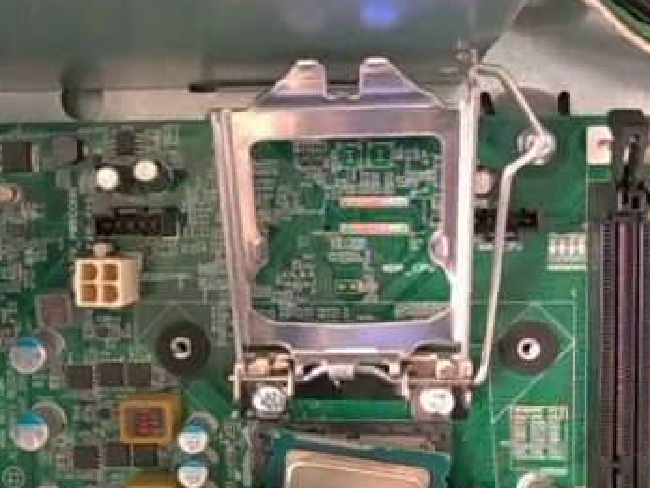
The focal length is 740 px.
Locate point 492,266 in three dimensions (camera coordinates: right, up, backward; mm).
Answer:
(36, -5, -158)

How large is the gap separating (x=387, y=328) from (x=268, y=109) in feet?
0.167

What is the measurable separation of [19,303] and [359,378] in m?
0.077

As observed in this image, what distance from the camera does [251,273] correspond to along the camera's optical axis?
0.147 m

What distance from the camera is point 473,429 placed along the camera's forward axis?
0.161m

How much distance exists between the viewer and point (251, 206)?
0.143 m

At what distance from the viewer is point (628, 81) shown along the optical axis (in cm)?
16.5

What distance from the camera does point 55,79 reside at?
0.159 m

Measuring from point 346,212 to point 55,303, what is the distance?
6.6 cm

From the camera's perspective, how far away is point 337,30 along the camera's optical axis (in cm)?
12.2

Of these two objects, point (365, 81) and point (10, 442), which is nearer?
point (365, 81)

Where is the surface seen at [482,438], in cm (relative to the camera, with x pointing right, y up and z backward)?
(3.4, -4.2, -16.1)

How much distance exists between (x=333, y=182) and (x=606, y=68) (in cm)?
6.6

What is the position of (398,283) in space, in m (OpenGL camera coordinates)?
(0.016, -0.008, -0.160)

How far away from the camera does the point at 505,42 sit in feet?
0.547

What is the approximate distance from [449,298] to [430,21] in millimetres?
64

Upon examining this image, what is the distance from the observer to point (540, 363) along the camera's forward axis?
160 millimetres

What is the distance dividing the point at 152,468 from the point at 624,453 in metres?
0.101

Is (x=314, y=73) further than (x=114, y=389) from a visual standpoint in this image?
No

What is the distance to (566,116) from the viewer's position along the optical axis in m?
0.158
